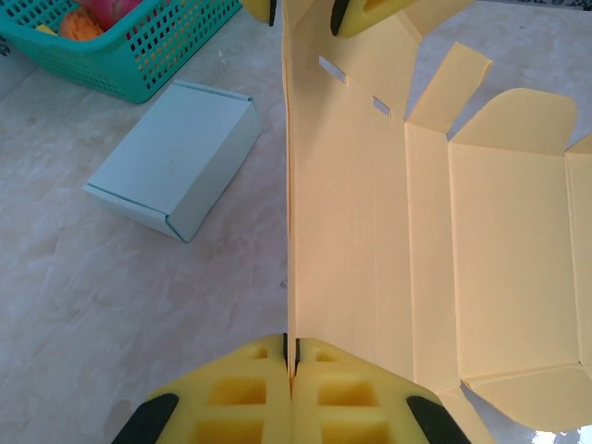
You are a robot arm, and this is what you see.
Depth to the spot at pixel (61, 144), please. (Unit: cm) 43.1 cm.
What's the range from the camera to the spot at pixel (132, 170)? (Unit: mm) 334 mm.
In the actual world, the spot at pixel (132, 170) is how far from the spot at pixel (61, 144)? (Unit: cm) 16.7 cm.
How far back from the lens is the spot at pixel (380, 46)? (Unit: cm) 16.5 cm.
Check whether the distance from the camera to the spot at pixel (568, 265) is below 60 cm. Yes.
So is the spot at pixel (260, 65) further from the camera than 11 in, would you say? Yes.
